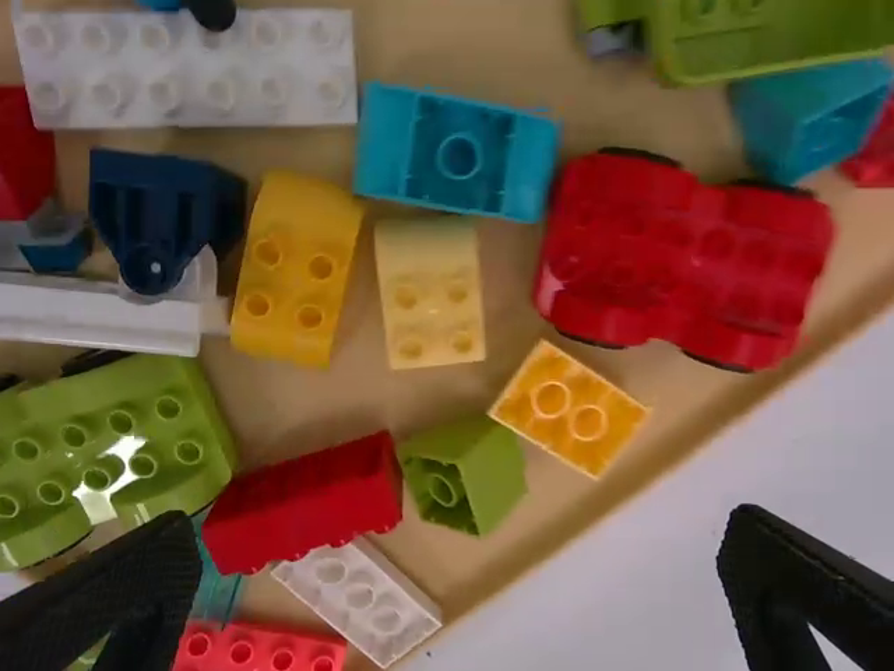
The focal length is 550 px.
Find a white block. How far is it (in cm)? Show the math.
Location: (349, 583)
Edge pixels: (332, 627), (388, 561)
Span in the image = √((388 − 332)² + (627 − 561)²) = 87 px
Physical span ≈ 3.5 cm
Distance = focal length × physical span / span in the image = 550 × 3.5 / 87 = 22.1 cm
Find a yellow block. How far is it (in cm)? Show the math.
Location: (426, 257)
Edge pixels: (424, 219), (436, 366)
Span in the image = √((436 − 424)² + (366 − 219)²) = 147 px
Physical span ≈ 4.8 cm
Distance = focal length × physical span / span in the image = 550 × 4.8 / 147 = 18.0 cm
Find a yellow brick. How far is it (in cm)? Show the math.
Location: (305, 220)
Edge pixels: (274, 356), (315, 179)
Span in the image = √((315 − 274)² + (356 − 179)²) = 182 px
Physical span ≈ 5.9 cm
Distance = focal length × physical span / span in the image = 550 × 5.9 / 182 = 17.8 cm
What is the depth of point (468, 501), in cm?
19.5
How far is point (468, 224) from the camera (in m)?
0.178
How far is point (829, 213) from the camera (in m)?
0.170
